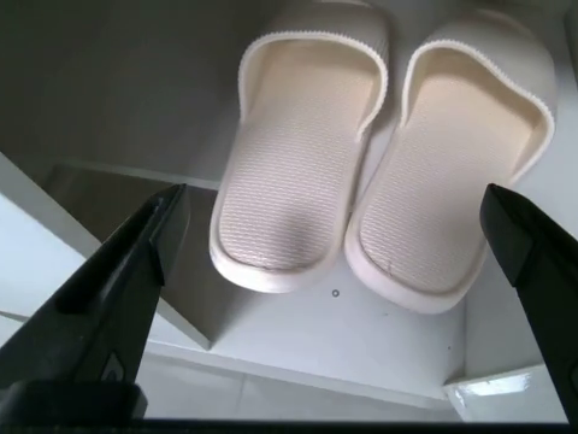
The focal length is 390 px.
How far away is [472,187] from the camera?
21.1 centimetres

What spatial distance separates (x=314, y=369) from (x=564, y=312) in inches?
13.77

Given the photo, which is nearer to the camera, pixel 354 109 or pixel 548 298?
pixel 548 298

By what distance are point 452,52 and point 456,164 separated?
0.240ft

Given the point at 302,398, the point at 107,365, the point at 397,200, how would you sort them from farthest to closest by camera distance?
the point at 302,398 → the point at 397,200 → the point at 107,365

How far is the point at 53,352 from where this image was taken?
0.07 m

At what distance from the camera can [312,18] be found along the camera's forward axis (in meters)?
0.23

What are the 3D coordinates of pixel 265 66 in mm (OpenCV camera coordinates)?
(-15, -97, 253)

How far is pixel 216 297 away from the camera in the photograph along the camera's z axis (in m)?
0.44

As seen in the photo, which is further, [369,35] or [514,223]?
[369,35]

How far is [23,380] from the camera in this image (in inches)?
2.56

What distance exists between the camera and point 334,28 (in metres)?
0.23

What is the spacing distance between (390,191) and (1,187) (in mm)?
171

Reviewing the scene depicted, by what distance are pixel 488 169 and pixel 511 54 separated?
0.07 metres

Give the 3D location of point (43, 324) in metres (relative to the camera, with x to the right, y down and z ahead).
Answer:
(-0.045, 0.020, 0.075)

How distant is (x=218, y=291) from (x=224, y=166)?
9.15 inches

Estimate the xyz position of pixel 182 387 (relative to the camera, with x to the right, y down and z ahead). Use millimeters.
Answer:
(-145, 232, 542)

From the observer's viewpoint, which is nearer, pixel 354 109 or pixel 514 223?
pixel 514 223

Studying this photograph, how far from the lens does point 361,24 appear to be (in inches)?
9.26

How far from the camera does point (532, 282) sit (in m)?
0.09

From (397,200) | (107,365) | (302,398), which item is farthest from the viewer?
(302,398)

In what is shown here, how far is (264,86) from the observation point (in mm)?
254
